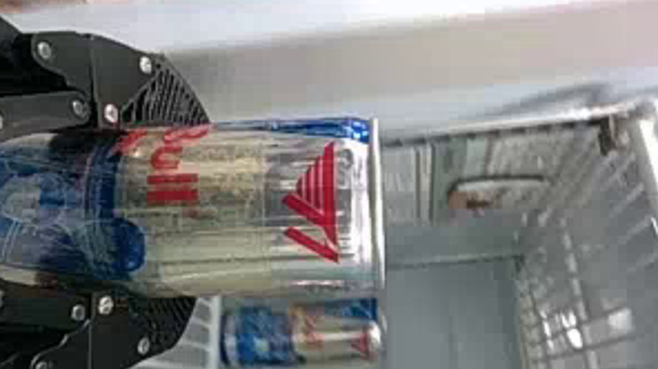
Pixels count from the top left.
**Looking at the can at pixel 325,332, how wide is it, in centimeters?**
4.6

**Depth estimate for the can at pixel 325,332, please. Give it in centimeters.**
37.5

**Give me a length estimate for the can at pixel 325,332. Give it in centimeters.**
12.8

